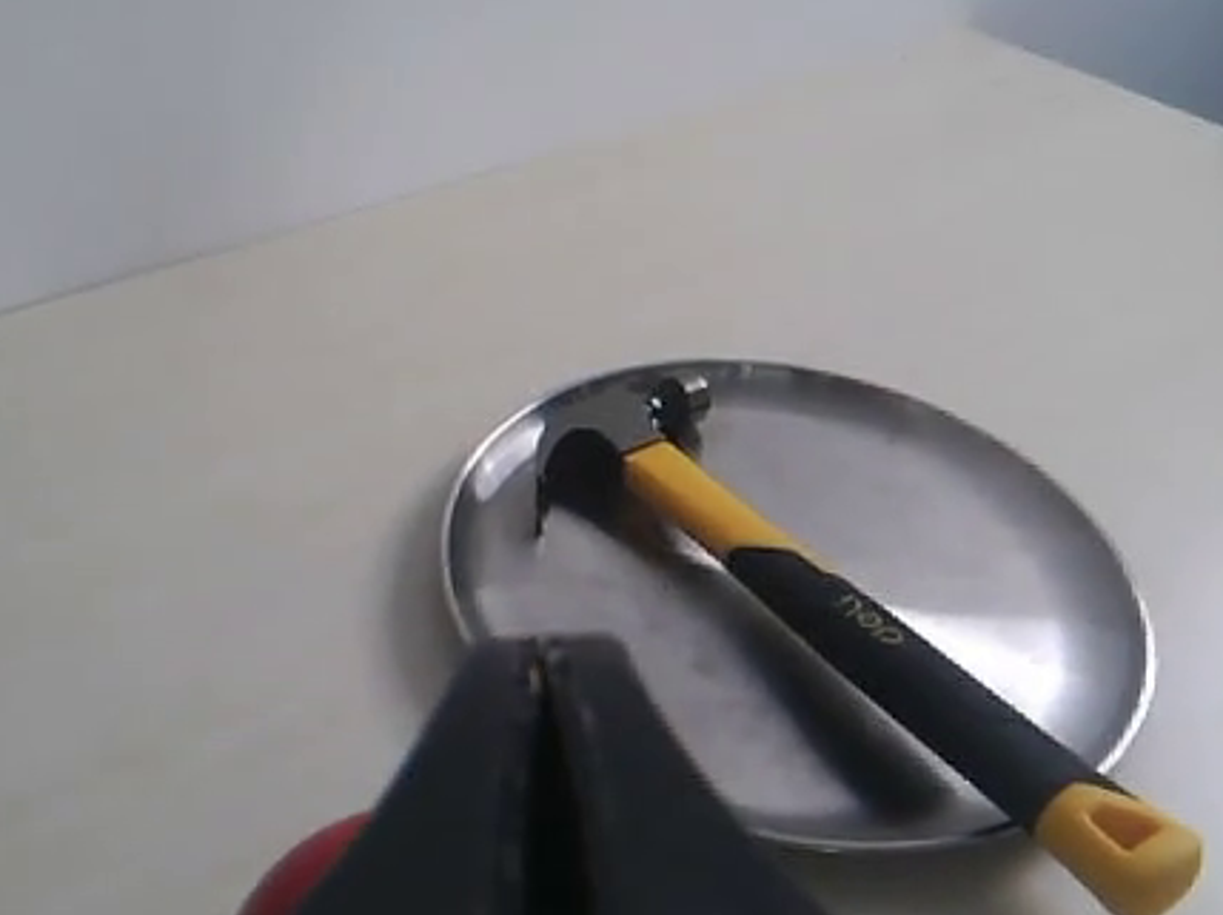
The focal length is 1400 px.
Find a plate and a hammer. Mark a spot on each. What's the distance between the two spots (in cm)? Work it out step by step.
Plate: at (945, 523), depth: about 55.2 cm
Hammer: at (617, 443), depth: about 55.1 cm
Offset in the image plane: about 13.2 cm
Depth offset = 55.2 - 55.1 = 0.1 cm
Total distance = sqrt(offset in the image plane^2 + depth offset^2) = sqrt(13.2^2 + 0.1^2) = 13.2 cm
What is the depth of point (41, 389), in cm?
58.9
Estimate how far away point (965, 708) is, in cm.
43.4
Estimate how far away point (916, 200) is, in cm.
78.9
